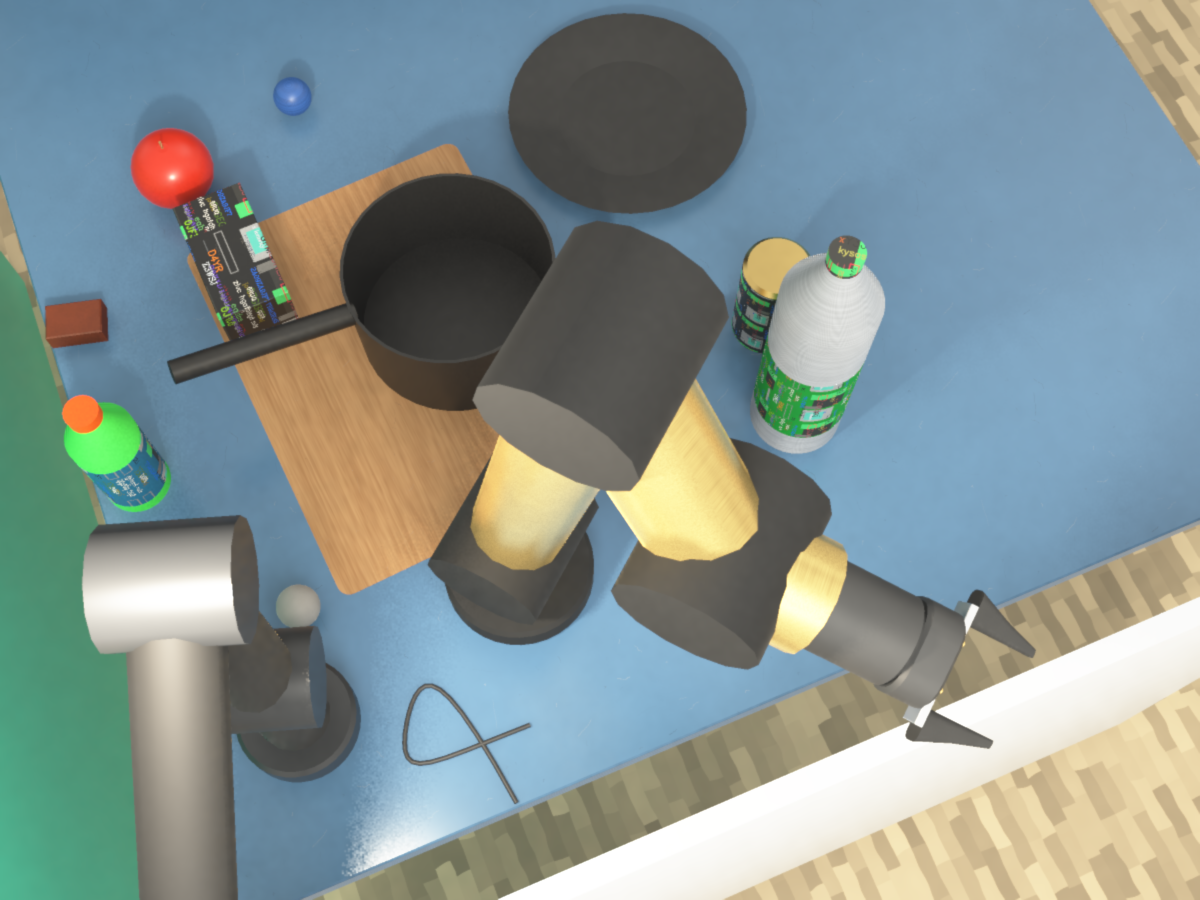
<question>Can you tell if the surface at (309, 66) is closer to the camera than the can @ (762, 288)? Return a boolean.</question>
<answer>False</answer>
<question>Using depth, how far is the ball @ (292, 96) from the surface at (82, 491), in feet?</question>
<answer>Roughly 3.5 feet.</answer>
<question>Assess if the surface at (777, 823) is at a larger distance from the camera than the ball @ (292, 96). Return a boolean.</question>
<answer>False</answer>
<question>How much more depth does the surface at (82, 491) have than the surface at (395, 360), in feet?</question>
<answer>Roughly 3.3 feet.</answer>
